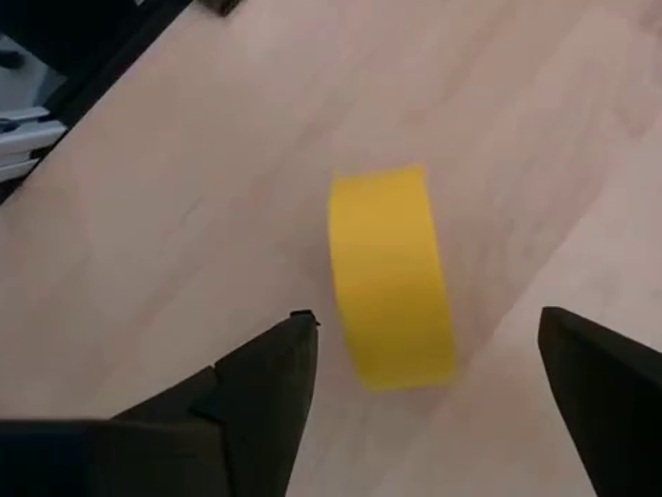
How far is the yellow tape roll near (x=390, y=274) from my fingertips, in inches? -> 0.7 in.
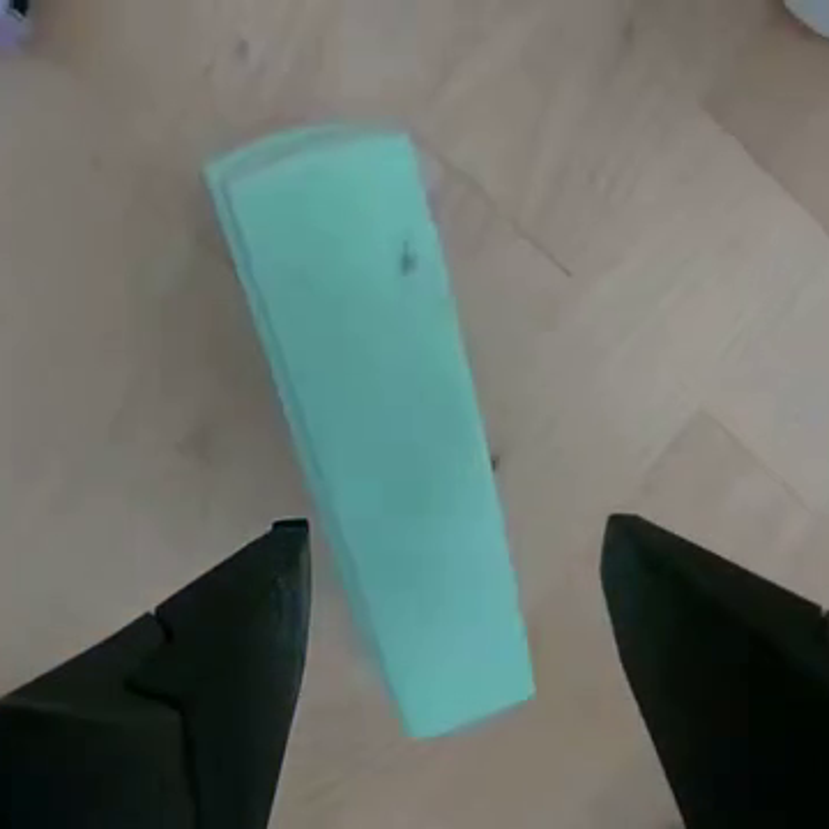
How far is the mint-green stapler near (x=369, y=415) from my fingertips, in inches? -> 1.0 in.
